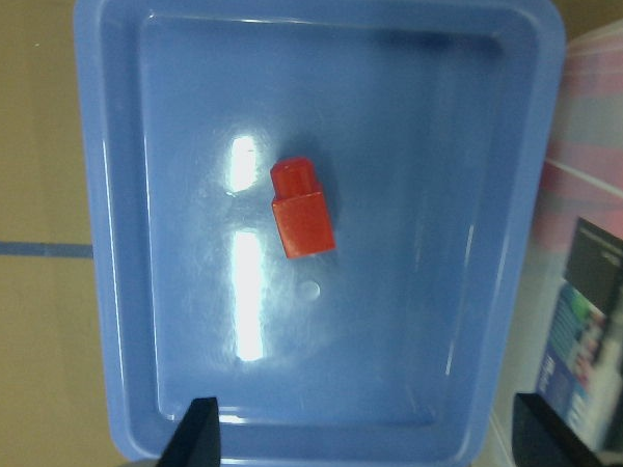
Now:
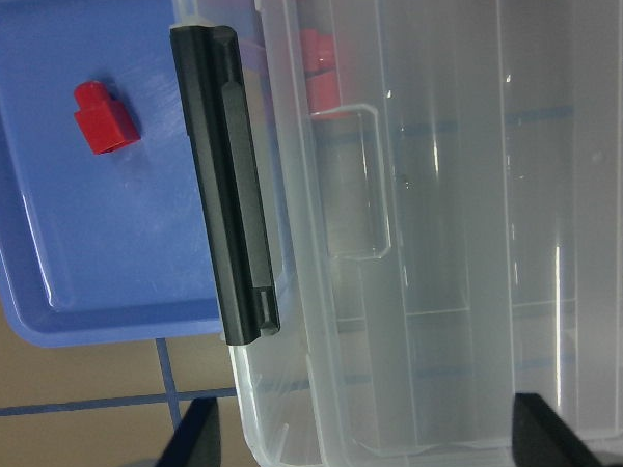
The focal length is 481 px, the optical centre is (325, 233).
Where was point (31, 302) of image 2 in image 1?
[141, 413]
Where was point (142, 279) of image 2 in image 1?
[290, 398]
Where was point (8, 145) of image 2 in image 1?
[149, 211]
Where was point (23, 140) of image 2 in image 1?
[170, 207]
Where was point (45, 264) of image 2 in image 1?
[164, 363]
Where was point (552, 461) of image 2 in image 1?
on the gripper
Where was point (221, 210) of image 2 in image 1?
out of view
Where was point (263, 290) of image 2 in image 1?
out of view
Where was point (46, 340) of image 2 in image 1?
hidden
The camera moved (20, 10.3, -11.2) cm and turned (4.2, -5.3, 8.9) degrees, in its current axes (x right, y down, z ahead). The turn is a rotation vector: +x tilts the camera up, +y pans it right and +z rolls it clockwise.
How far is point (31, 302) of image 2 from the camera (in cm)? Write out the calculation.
Match in image 1: (141, 413)
Lens distortion: small
Without the rotation = (141, 413) rotated by (-4.2, 5.3, -8.9) degrees = (218, 472)
Disparity in x = 218 - 31 = 187 px
Pixels from centre = 218 - 325 = -107 px
Depth = (focal length * move right - pixels from centre * move ahead) / disparity = (481 * 20 - (-107) * (-11.2)) / 187 = (9620 - 1198.4) / 187 = 8421.6 / 187 = 45.0 cm
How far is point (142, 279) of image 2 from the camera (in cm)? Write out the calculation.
Match in image 1: (290, 398)
Lens distortion: small
Without the rotation = (290, 398) rotated by (-4.2, 5.3, -8.9) degrees = (364, 438)
Disparity in x = 364 - 142 = 222 px
Pixels from centre = 364 - 325 = 39 px
Depth = (focal length * move right - pixels from centre * move ahead) / disparity = (481 * 20 - 39 * (-11.2)) / 222 = (9620 - (-436.8)) / 222 = 10056.8 / 222 = 45.3 cm
